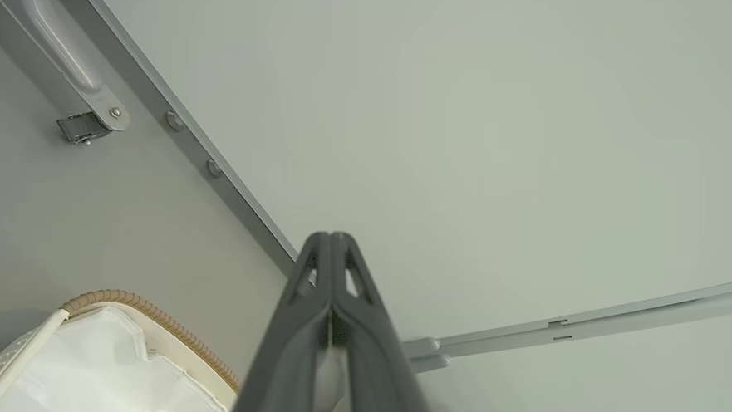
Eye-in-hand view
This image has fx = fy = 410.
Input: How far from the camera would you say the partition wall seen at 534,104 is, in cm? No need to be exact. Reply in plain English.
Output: The camera sees the partition wall seen at 534,104 at a depth of 57cm.
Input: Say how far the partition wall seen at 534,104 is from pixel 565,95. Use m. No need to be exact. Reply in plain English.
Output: The Euclidean distance from the partition wall seen at 534,104 to pixel 565,95 measures 0.04m.
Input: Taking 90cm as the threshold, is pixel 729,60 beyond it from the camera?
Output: No
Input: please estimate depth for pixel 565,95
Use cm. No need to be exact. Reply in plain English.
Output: In camera coordinates, pixel 565,95 has a depth of 56cm.
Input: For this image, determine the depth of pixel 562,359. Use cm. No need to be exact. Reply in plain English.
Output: The camera sees pixel 562,359 at a depth of 89cm.
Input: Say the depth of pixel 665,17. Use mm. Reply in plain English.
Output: Seen from the camera, pixel 665,17 lies at a depth of 488mm.
